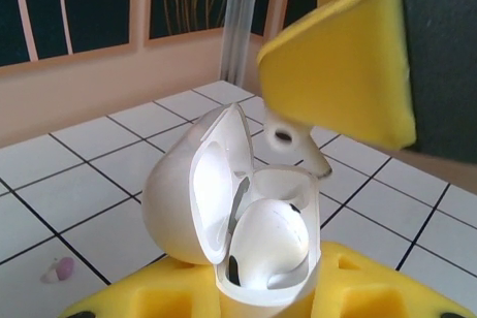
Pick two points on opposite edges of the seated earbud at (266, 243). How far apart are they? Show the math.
True size: about 1.4 cm
Edges: (231, 242), (308, 246)
Apparent size = sqrt((308 - 231)^2 + (246 - 242)^2) = 77 px
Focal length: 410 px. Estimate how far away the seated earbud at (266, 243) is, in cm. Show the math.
Depth = focal length * true size / apparent size = 410 * 1.4 / 77 = 7.5 cm
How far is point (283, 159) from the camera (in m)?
0.648
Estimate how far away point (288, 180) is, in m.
0.095
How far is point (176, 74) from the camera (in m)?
0.810
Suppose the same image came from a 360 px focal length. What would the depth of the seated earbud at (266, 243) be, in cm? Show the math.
Depth = focal length * true size / apparent size = 360 * 1.4 / 77 = 6.5 cm
